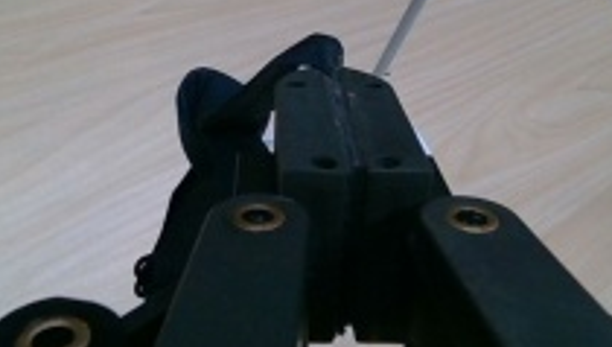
In camera coordinates, the spot at pixel (56, 7) has a depth of three hundred sixty-eight millimetres.
Between the spot at pixel (222, 10) and the spot at pixel (281, 313), the more distant from the lens is the spot at pixel (222, 10).
The vector from the spot at pixel (493, 121) to the spot at pixel (48, 150) has a length of two hundred eighty-three millimetres.
